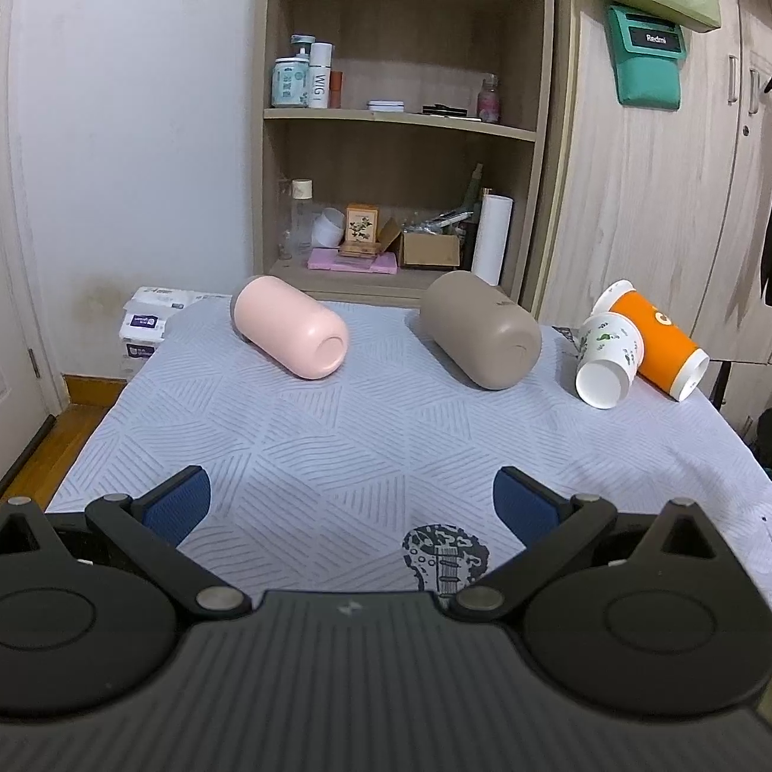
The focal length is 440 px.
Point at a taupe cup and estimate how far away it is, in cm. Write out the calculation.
Location: (484, 336)
Edge pixels: (452, 361), (506, 296)
Apparent size = √((506 − 452)² + (361 − 296)²) = 85 px
Actual size ≈ 7.3 cm
Distance from the camera = focal length × actual size / apparent size = 440 × 7.3 / 85 = 37.8 cm
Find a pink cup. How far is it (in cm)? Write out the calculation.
Location: (291, 336)
Edge pixels: (269, 356), (311, 297)
Apparent size = √((311 − 269)² + (356 − 297)²) = 72 px
Actual size ≈ 6.1 cm
Distance from the camera = focal length × actual size / apparent size = 440 × 6.1 / 72 = 37.3 cm
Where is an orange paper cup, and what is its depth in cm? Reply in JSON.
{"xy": [656, 345], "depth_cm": 38.1}
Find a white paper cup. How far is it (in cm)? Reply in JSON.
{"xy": [608, 360], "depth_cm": 33.8}
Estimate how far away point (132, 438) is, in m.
0.293
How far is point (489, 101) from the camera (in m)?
0.807
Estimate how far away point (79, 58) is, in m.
0.808
